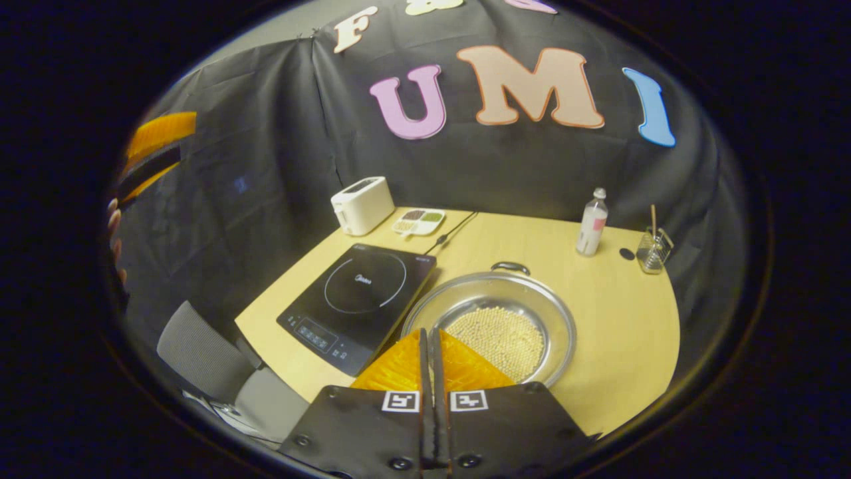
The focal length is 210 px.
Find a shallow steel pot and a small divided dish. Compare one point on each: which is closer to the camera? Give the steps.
Shallow steel pot: pixel (532, 312), depth ≈ 35.2 cm
Small divided dish: pixel (417, 221), depth ≈ 74.4 cm
Comparison: 35.2 < 74.4
Answer: shallow steel pot
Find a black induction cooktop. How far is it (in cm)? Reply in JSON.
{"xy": [362, 293], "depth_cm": 42.3}
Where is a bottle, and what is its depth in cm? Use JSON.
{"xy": [592, 223], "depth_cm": 41.1}
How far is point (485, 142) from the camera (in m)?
0.577
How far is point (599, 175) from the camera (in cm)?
45.5
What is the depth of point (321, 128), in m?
0.757
